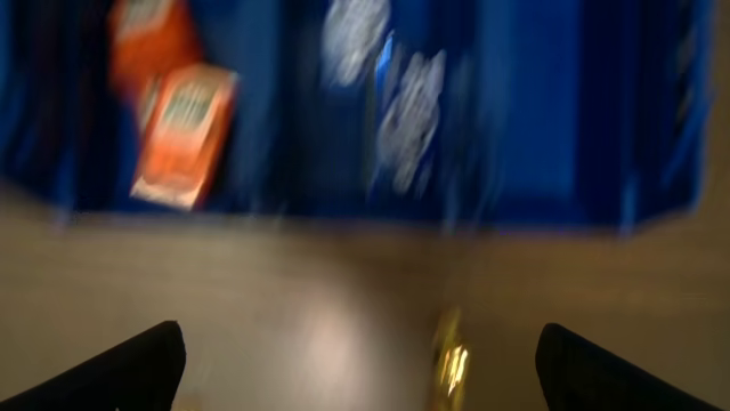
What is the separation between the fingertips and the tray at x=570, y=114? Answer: 21.7 cm.
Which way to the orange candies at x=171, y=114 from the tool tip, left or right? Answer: Left.
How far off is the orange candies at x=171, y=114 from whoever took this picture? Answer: 19.1 cm.
